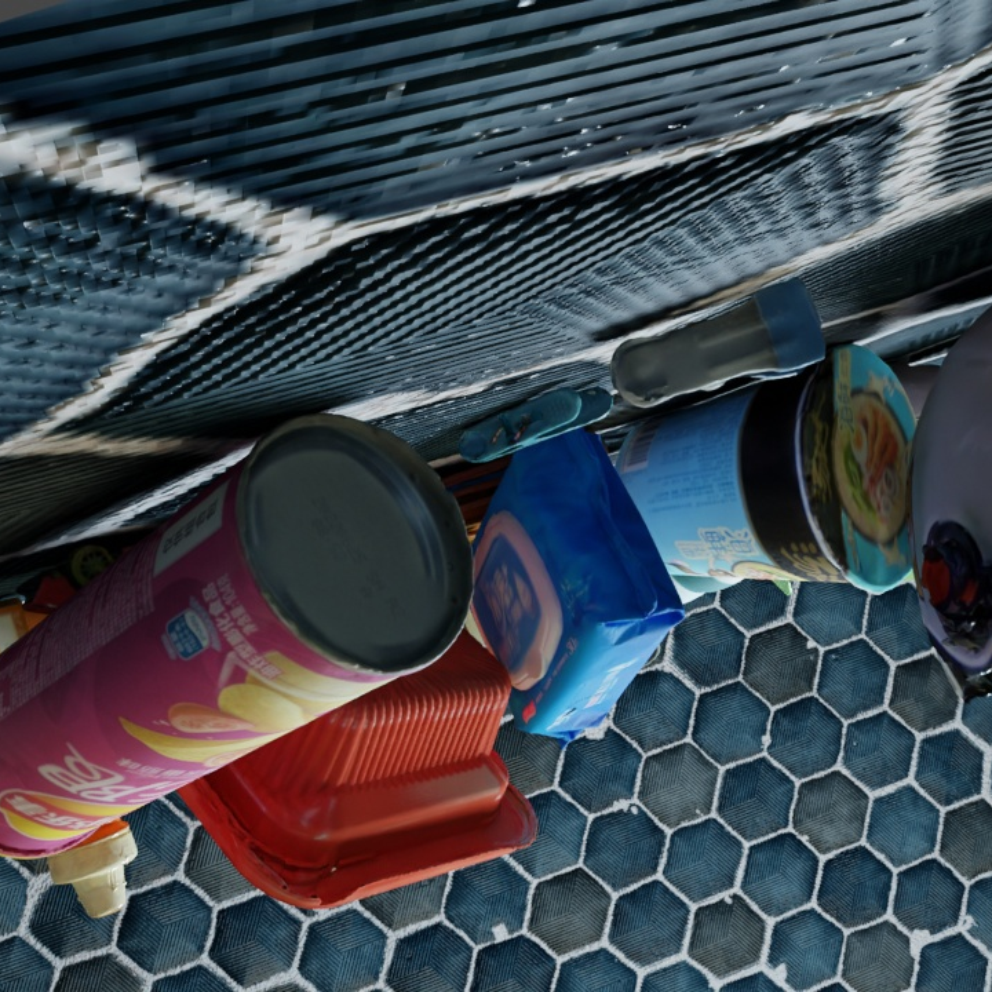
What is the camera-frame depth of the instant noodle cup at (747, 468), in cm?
60.1
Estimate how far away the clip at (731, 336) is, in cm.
34.8
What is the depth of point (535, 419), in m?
0.422
